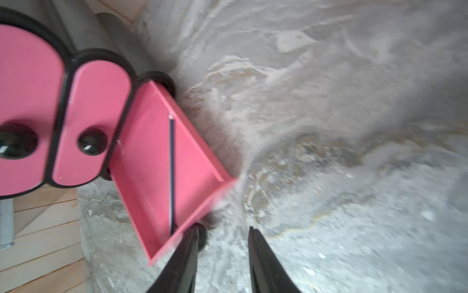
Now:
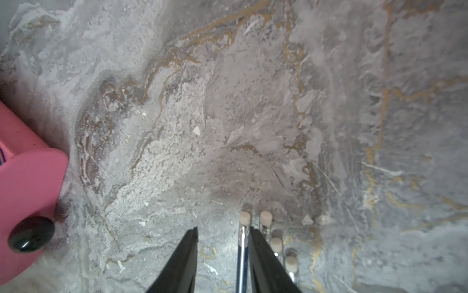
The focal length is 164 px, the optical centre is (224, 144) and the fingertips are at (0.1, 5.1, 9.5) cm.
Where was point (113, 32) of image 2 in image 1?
[332, 97]
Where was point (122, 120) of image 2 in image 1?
[316, 172]
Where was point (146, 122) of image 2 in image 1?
[349, 184]
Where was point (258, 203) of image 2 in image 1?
out of view
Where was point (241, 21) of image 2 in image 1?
out of view
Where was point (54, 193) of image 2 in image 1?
[210, 206]
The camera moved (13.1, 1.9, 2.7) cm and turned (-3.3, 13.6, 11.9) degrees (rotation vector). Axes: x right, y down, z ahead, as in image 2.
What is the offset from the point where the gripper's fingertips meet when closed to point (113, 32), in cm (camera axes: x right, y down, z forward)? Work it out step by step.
Same point in image 1: (332, 97)
Lens distortion: small
Corrected for the turn = (332, 97) rotated by (3.3, -13.6, -11.9) degrees = (273, 77)
Disparity in x = 273 − 113 = 160 px
Pixels from centre = 273 − 224 = 49 px
Depth = (focal length × move right − pixels from centre × move ahead) ÷ disparity = (164 × 13.1 − 49 × 2.7) ÷ 160 = (2148.4 − 132.3) ÷ 160 = 2016.1 ÷ 160 = 12.6 cm
Right of the camera ≈ -8.5 cm
Down from the camera ≈ -8.0 cm
From the fingertips = (right, down, depth) − fingertips = (-8.5, -8.0, 12.6) − (0.1, 5.1, 9.5) = (-8.6, -13.1, 3.1) cm
Between the fingers? no
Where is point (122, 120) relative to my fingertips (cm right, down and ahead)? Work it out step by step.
Same point in image 1: (316, 172)
Lens distortion: small
Corrected for the turn = (316, 172) rotated by (3.3, -13.6, -11.9) degrees = (272, 146)
Disparity in x = 272 − 122 = 150 px
Pixels from centre = 272 − 224 = 48 px
Depth = (focal length × move right − pixels from centre × move ahead) ÷ disparity = (164 × 13.1 − 48 × 2.7) ÷ 150 = (2148.4 − 129.6) ÷ 150 = 2018.8 ÷ 150 = 13.5 cm
Right of the camera ≈ -8.4 cm
Down from the camera ≈ -1.8 cm
From the fingertips = (right, down, depth) − fingertips = (-8.4, -1.8, 13.5) − (0.1, 5.1, 9.5) = (-8.5, -6.9, 4.0) cm
Between the fingers? no
